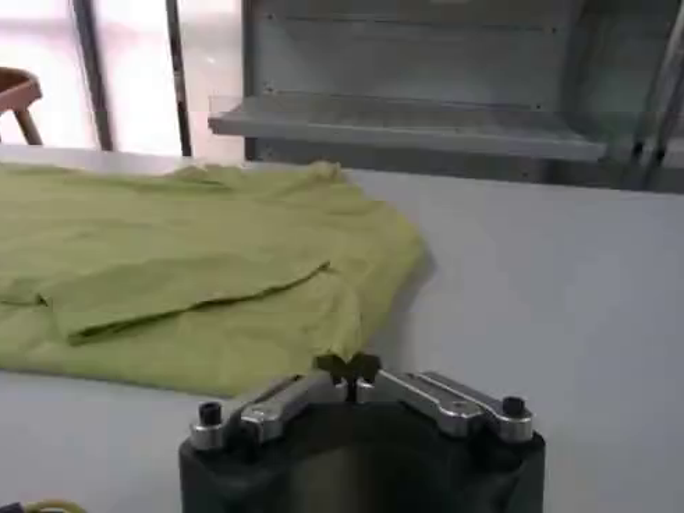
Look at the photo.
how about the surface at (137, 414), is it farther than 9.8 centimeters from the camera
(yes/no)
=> yes
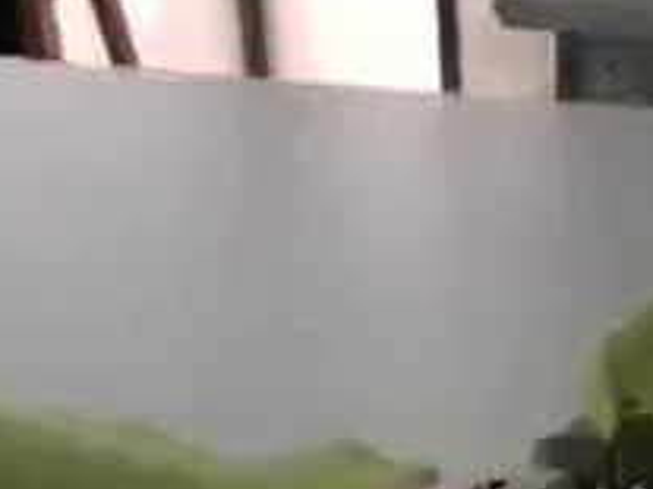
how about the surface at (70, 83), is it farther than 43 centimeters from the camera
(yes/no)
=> yes
